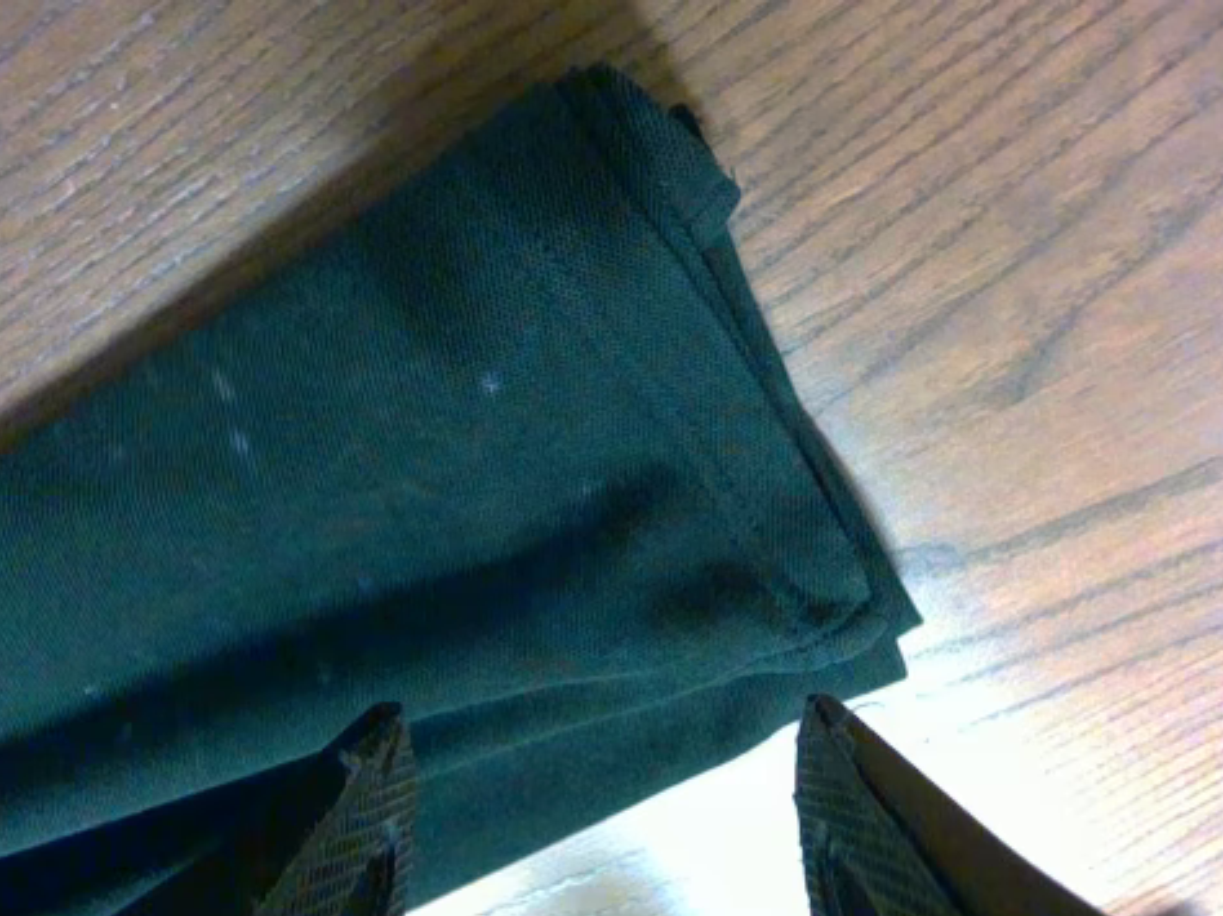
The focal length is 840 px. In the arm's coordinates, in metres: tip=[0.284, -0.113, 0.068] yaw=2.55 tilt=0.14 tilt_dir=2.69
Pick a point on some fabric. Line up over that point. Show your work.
Fabric: pixel (455, 491)
Spot straight below the gripper: (546, 480)
Offset right in the image ~ -0.018 m
Offset up in the image ~ -0.001 m
Image right, in the arm's axes = (cos(yaw), sin(yaw)) = (cos(2.55), sin(2.55)) = (-0.830, 0.558)
Image up, in the arm's axes = (-sin(yaw), cos(yaw)) = (-0.558, -0.830)
Move = offset right * image right + offset up * image up = -0.018 * (-0.830, 0.558) + (-0.001) * (-0.558, -0.830) = (0.015, -0.009) m
Target = tip + move = (0.284, -0.113) + (0.015, -0.009) = (0.299, -0.122) m
Length of the move = sqrt(0.015**2 + (-0.009)**2) = 0.017 m
Lined up already (within 0.02 m)? 0.017 < 0.02, so yes
